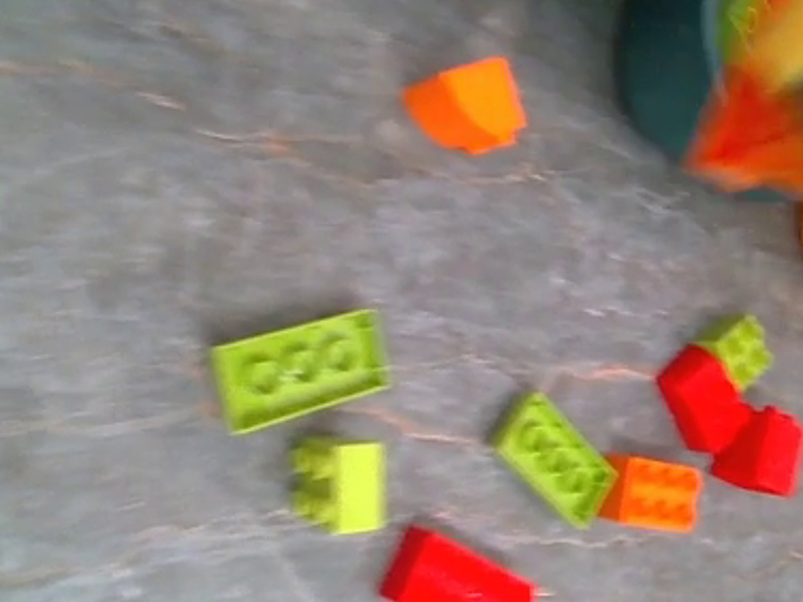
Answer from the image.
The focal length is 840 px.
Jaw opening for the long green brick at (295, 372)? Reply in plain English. The long green brick at (295, 372): about 31 mm.
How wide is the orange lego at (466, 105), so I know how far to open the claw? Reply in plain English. roughly 41 mm
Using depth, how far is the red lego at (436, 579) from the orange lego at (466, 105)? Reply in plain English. Roughly 187 mm.
